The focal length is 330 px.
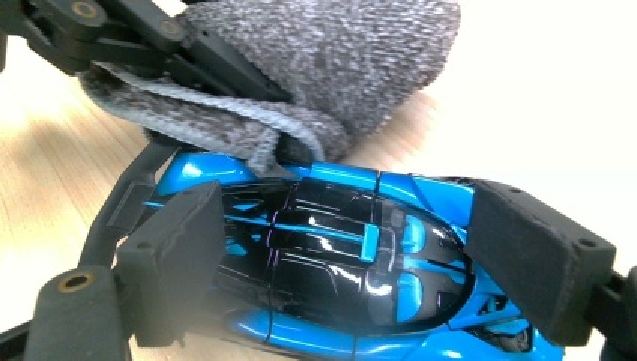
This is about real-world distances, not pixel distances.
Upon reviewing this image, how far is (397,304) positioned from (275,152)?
6.6 cm

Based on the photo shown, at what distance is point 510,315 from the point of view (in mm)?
91

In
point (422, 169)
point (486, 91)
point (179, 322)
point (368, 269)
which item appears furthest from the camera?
point (486, 91)

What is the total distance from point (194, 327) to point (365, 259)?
0.178ft

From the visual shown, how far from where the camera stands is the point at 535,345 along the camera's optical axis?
0.291 ft

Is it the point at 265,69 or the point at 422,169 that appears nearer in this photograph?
the point at 265,69

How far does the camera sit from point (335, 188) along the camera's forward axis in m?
0.107

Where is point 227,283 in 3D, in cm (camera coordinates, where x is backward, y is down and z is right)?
(-9.5, 3.0, -2.6)

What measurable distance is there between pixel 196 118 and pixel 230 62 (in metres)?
0.023

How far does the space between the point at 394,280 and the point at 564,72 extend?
0.501 ft

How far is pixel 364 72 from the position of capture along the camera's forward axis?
109 millimetres

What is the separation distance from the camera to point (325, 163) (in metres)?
0.122

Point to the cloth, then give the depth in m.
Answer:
(338,68), 0.109 m

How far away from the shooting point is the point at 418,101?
165 mm

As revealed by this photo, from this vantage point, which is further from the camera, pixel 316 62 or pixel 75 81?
pixel 75 81

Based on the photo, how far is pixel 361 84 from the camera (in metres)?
0.111

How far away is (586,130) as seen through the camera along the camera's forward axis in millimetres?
146

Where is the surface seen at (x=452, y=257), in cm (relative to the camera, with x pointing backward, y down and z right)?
(-9.8, 2.4, 4.1)
